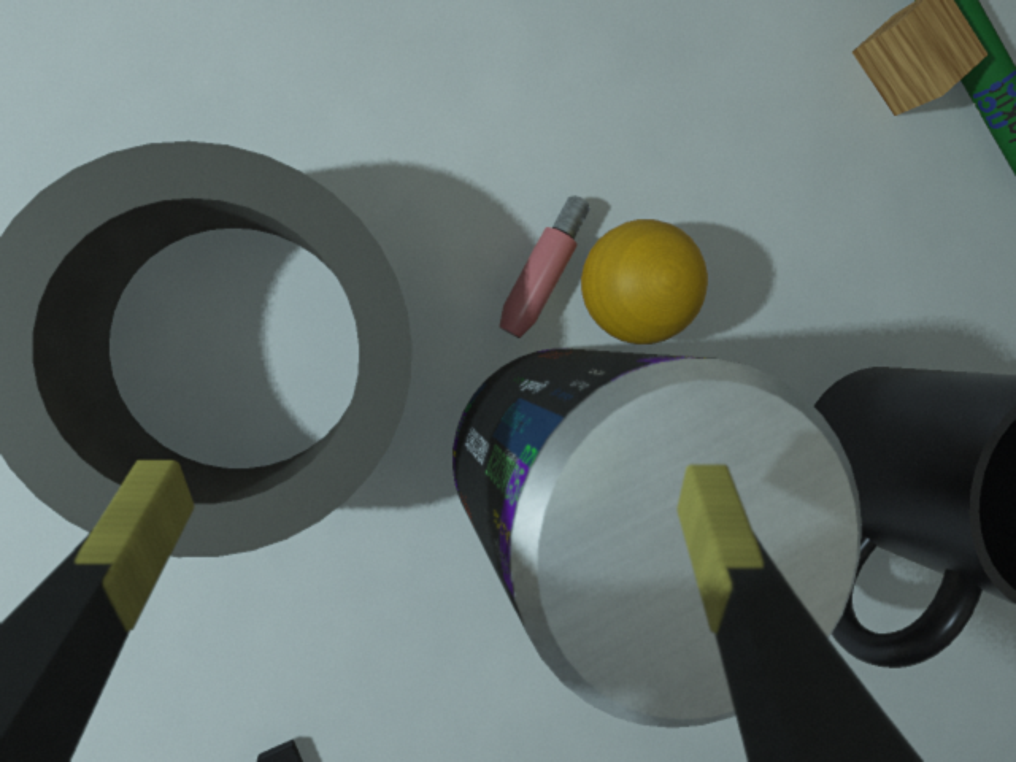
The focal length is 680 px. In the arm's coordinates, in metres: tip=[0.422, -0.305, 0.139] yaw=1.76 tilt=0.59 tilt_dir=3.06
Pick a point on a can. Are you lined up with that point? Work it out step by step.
Can: at (611, 526)
Where the gripper would land: (404, 406)
Error right in the image: about 0.033 m
Error up in the image: about -0.011 m
Image right, in the arm's axes = (cos(yaw), sin(yaw)) = (cos(1.76), sin(1.76)) = (-0.188, 0.982)
Image up, in the arm's axes = (-sin(yaw), cos(yaw)) = (-0.982, -0.188)
Move = error right * image right + error up * image up = 0.033 * (-0.188, 0.982) + (-0.011) * (-0.982, -0.188) = (0.005, 0.034) m
New position = tip + move = (0.422, -0.305) + (0.005, 0.034) = (0.427, -0.271) m
Length of the move = sqrt(0.005^2 + 0.034^2) = 0.034 m
Lined up (within 0.02 m)? 0.034 >= 0.02, so no
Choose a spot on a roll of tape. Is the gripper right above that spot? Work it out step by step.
Roll of tape: at (80, 296)
Where the gripper would land: (404, 406)
Error right in the image: about -0.087 m
Error up in the image: about 0.033 m
Image right, in the arm's axes = (cos(yaw), sin(yaw)) = (cos(1.76), sin(1.76)) = (-0.188, 0.982)
Image up, in the arm's axes = (-sin(yaw), cos(yaw)) = (-0.982, -0.188)
Move = error right * image right + error up * image up = -0.087 * (-0.188, 0.982) + 0.033 * (-0.982, -0.188) = (-0.016, -0.092) m
New position = tip + move = (0.422, -0.305) + (-0.016, -0.092) = (0.406, -0.397) m
Length of the move = sqrt((-0.016)^2 + (-0.092)^2) = 0.093 m
Lined up (within 0.02 m)? 0.093 >= 0.02, so no
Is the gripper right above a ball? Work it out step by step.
Ball: at (645, 281)
Where the gripper would land: (404, 406)
Error right in the image: about 0.068 m
Error up in the image: about 0.040 m
Image right, in the arm's axes = (cos(yaw), sin(yaw)) = (cos(1.76), sin(1.76)) = (-0.188, 0.982)
Image up, in the arm's axes = (-sin(yaw), cos(yaw)) = (-0.982, -0.188)
Move = error right * image right + error up * image up = 0.068 * (-0.188, 0.982) + 0.040 * (-0.982, -0.188) = (-0.052, 0.059) m
New position = tip + move = (0.422, -0.305) + (-0.052, 0.059) = (0.370, -0.246) m
Length of the move = sqrt((-0.052)^2 + 0.059^2) = 0.079 m
Lined up (within 0.02 m)? 0.079 >= 0.02, so no
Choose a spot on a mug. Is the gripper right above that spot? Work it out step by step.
Mug: at (929, 494)
Where the gripper would land: (404, 406)
Error right in the image: about 0.146 m
Error up in the image: about -0.021 m
Image right, in the arm's axes = (cos(yaw), sin(yaw)) = (cos(1.76), sin(1.76)) = (-0.188, 0.982)
Image up, in the arm's axes = (-sin(yaw), cos(yaw)) = (-0.982, -0.188)
Move = error right * image right + error up * image up = 0.146 * (-0.188, 0.982) + (-0.021) * (-0.982, -0.188) = (-0.007, 0.147) m
New position = tip + move = (0.422, -0.305) + (-0.007, 0.147) = (0.415, -0.158) m
Length of the move = sqrt((-0.007)^2 + 0.147^2) = 0.147 m
Lined up (within 0.02 m)? 0.147 >= 0.02, so no
